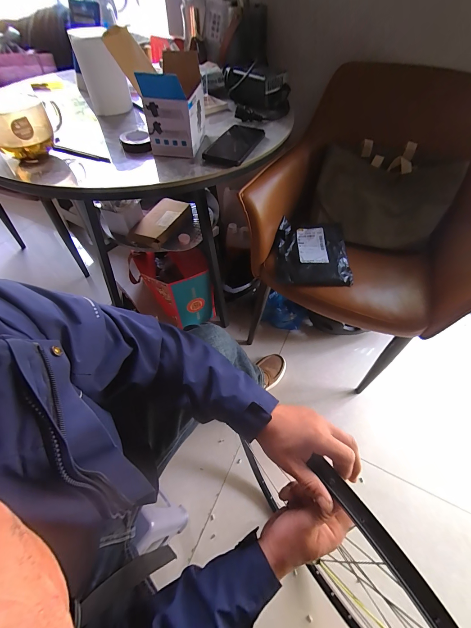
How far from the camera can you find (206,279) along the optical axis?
92.4cm

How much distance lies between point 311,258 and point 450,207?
37.0 centimetres

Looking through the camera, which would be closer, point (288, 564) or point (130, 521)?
point (288, 564)

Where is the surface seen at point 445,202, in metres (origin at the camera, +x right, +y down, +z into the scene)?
(0.539, -0.286, 0.675)

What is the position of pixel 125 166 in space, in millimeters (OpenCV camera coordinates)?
(-209, -280, 498)

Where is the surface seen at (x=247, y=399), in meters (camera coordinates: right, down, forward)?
(0.018, 0.122, 0.372)

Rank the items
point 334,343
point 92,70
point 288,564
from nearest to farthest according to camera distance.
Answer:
1. point 288,564
2. point 92,70
3. point 334,343

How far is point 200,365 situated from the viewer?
1.292 feet

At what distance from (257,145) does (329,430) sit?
0.54m

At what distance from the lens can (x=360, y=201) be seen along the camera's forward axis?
0.75 metres

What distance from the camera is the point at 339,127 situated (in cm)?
71.9

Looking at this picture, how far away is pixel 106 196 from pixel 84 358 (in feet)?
0.98

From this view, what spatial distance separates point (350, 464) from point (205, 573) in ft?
0.81

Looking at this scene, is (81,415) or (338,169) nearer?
(81,415)

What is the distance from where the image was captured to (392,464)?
824 millimetres

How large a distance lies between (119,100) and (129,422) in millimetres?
829

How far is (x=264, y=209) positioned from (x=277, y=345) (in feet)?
1.84

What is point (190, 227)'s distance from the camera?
2.685 ft

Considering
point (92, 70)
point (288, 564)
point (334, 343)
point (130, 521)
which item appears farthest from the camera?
point (334, 343)

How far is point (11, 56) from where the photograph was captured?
846mm

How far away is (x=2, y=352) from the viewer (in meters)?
0.19

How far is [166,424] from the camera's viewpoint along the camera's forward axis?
451 millimetres

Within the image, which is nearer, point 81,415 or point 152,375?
point 81,415
